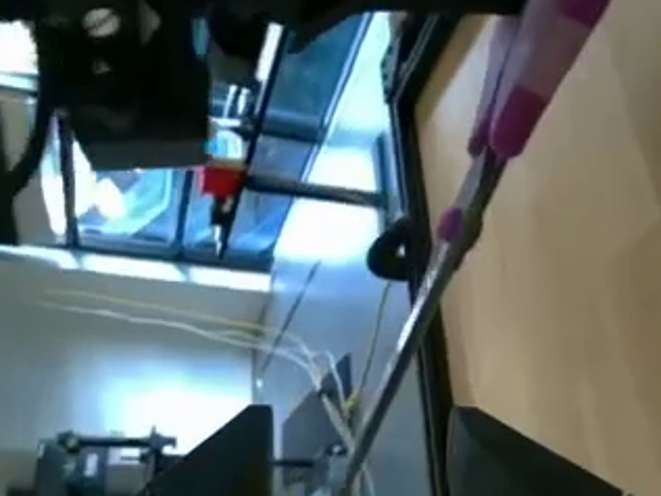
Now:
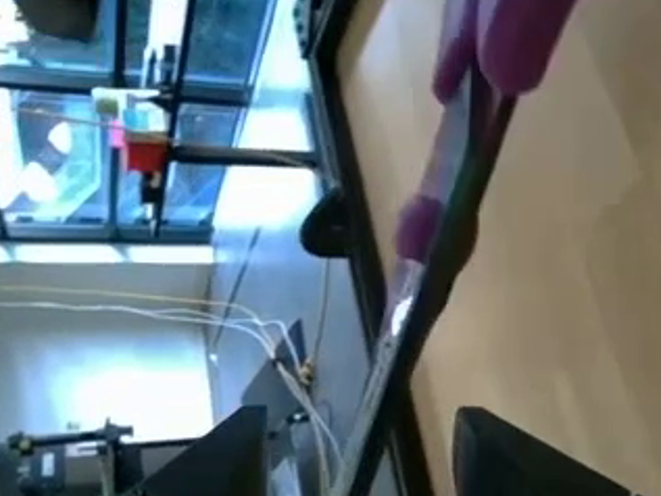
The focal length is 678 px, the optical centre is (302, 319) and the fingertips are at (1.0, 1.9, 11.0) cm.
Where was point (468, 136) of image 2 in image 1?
[481, 175]
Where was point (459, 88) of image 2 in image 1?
[481, 150]
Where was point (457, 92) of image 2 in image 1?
[480, 153]
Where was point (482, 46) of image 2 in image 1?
[495, 122]
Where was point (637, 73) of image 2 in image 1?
out of view
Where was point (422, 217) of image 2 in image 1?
[451, 221]
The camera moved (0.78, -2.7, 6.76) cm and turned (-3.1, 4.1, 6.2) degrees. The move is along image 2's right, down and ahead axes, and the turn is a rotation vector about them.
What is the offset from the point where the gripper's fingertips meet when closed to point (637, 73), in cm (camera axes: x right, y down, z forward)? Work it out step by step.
Same point in image 1: out of view, so can't triangulate
Depth by eye ≈ 27.5 cm
Right of the camera ≈ 13.7 cm
Down from the camera ≈ -10.1 cm
From the fingertips = (right, down, depth) − fingertips = (13.7, -10.1, 27.5) − (1.0, 1.9, 11.0) = (12.7, -12.0, 16.5) cm
Between the fingers? no
